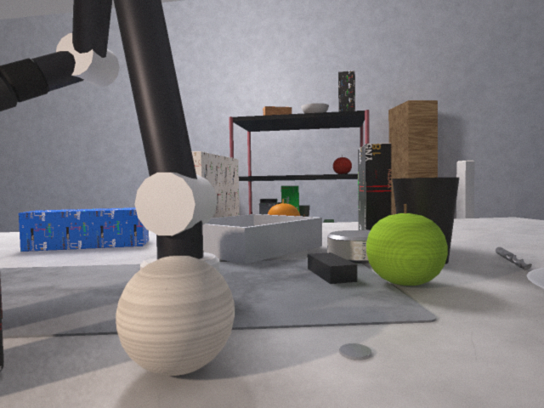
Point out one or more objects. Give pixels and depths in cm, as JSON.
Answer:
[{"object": "block", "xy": [332, 268], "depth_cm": 39.9}, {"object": "coin", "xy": [355, 351], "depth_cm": 23.7}, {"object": "tray", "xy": [260, 236], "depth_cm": 53.1}]

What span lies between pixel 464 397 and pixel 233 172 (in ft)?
2.258

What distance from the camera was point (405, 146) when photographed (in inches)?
105.90

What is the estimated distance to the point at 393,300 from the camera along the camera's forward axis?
340mm

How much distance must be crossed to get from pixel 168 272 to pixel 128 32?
258 millimetres

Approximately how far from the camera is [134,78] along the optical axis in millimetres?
354

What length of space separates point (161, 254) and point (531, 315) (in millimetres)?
320

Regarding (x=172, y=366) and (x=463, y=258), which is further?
(x=463, y=258)

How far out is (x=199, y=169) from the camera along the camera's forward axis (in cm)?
65.9

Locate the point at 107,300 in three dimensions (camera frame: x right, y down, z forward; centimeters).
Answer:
(-15.5, 9.1, 35.6)

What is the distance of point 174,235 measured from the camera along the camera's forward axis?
13.88 inches

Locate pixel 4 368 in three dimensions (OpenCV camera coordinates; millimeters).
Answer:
(-161, 99, 228)

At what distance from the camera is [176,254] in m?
0.353

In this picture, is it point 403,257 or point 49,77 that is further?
point 49,77

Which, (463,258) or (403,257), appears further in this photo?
(463,258)

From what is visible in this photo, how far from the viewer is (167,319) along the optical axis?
0.620ft

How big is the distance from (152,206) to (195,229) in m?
0.046

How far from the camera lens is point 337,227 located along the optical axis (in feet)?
3.084
